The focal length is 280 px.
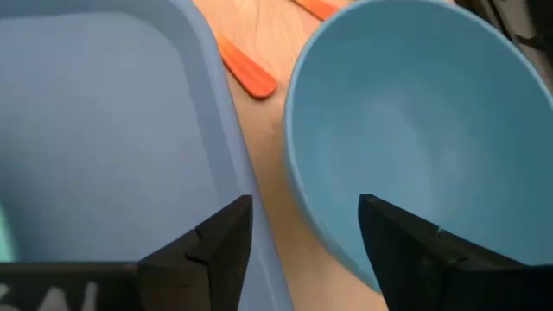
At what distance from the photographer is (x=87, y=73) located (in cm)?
16.7

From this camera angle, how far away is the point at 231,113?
0.160 meters

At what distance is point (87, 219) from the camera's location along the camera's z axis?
0.149 m

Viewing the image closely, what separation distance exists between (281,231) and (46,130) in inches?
5.77

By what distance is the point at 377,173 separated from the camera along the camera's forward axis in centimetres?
18.8

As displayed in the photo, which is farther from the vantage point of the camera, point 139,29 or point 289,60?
point 289,60

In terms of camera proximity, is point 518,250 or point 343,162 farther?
point 343,162

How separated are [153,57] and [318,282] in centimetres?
17.6

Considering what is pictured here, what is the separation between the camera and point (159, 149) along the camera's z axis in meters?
0.167

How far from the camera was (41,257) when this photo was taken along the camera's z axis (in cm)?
14.1

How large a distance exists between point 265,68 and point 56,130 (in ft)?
0.436

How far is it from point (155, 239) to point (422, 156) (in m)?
0.175

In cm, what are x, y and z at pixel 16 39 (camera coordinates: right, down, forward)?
(-15.3, -6.8, 16.2)

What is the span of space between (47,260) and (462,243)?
182 mm

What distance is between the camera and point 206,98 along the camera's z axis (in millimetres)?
164

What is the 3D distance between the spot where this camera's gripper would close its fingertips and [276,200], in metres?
0.070

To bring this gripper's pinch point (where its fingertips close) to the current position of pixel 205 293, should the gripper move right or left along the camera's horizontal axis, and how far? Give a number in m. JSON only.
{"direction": "left", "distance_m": 0.026}

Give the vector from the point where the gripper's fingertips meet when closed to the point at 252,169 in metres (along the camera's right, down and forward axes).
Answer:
(-0.025, -0.011, 0.053)

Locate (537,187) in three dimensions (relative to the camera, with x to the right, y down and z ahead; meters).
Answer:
(0.133, 0.016, 0.142)

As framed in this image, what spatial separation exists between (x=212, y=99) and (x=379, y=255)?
0.391 feet

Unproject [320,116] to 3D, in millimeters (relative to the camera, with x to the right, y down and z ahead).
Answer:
(26, -25, 172)

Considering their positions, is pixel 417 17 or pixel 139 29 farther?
pixel 139 29

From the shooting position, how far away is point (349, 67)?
164 millimetres

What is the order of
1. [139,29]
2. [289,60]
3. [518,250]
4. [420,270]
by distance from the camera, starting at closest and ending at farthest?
[420,270]
[518,250]
[139,29]
[289,60]

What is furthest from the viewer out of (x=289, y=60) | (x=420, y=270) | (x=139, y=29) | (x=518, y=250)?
(x=289, y=60)

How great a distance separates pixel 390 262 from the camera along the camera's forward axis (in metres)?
0.082

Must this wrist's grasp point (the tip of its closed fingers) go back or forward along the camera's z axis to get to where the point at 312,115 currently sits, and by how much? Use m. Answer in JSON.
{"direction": "forward", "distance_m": 0.056}
